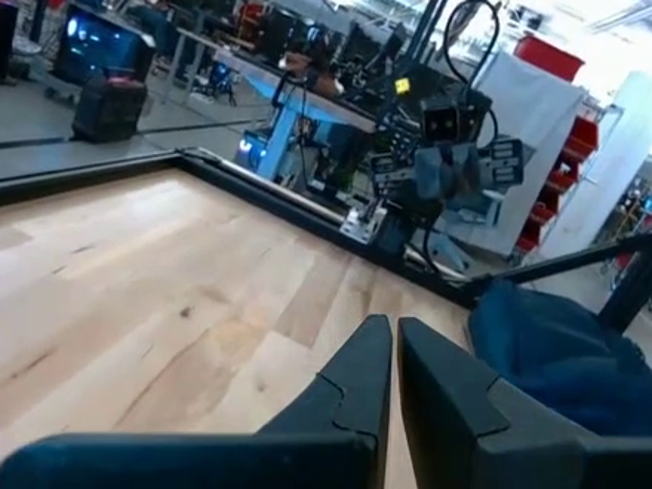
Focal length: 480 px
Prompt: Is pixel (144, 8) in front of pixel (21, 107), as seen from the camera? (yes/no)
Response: no

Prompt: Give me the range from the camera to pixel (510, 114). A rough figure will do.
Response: Pixel (510, 114) sits 3.3 metres from the camera.

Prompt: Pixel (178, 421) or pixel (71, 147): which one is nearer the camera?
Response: Of pixel (178, 421) and pixel (71, 147), the shallower in depth is pixel (178, 421).

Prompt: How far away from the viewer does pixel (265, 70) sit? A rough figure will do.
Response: Relative to the camera, pixel (265, 70) sits at a depth of 2.4 metres.

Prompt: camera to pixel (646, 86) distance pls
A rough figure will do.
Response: The range from the camera to pixel (646, 86) is 3.7 metres.

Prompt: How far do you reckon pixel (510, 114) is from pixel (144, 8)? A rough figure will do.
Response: Between pixel (510, 114) and pixel (144, 8), the distance is 2.9 metres.

